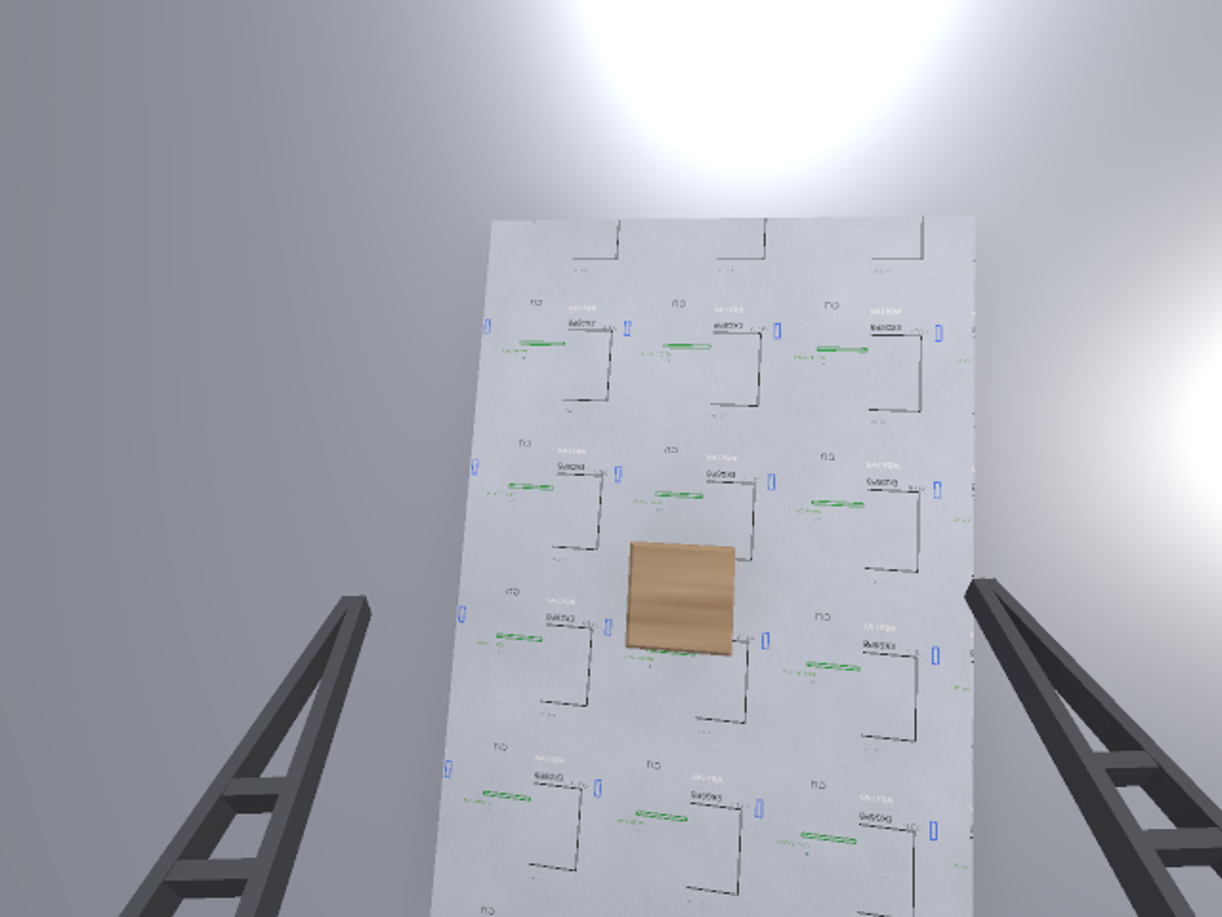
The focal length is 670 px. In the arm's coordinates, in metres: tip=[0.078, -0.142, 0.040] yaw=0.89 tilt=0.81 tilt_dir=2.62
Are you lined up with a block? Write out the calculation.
Block: pixel (680, 598)
Where the gripper would land if lowered straight down: (689, 572)
Gap right in the picture ≈ -0.003 m
Gap up in the picture ≈ -0.008 m
Picture right, in the arm's axes = (cos(yaw), sin(yaw)) = (cos(0.89), sin(0.89)) = (0.629, 0.777)
Picture up, in the arm's axes = (-sin(yaw), cos(yaw)) = (-0.777, 0.629)
Move = gap right * picture right + gap up * picture up = -0.003 * (0.629, 0.777) + (-0.008) * (-0.777, 0.629) = (0.004, -0.007) m
Target = tip + move = (0.078, -0.142) + (0.004, -0.007) = (0.082, -0.149) m
Length of the move = sqrt(0.004^2 + (-0.007)^2) = 0.008 m
Lined up (within 0.02 m)? 0.008 < 0.02, so yes
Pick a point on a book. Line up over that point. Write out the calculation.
Book: pixel (842, 574)
Where the gripper would land if lowered straight down: (689, 572)
Gap right in the picture ≈ 0.046 m
Gap up in the picture ≈ -0.003 m
Picture right, in the arm's axes = (cos(yaw), sin(yaw)) = (cos(0.89), sin(0.89)) = (0.629, 0.777)
Picture up, in the arm's axes = (-sin(yaw), cos(yaw)) = (-0.777, 0.629)
Move = gap right * picture right + gap up * picture up = 0.046 * (0.629, 0.777) + (-0.003) * (-0.777, 0.629) = (0.031, 0.034) m
Target = tip + move = (0.078, -0.142) + (0.031, 0.034) = (0.109, -0.108) m
Length of the move = sqrt(0.031^2 + 0.034^2) = 0.046 m
Lined up already (within 0.02 m)? 0.046 >= 0.02, so no
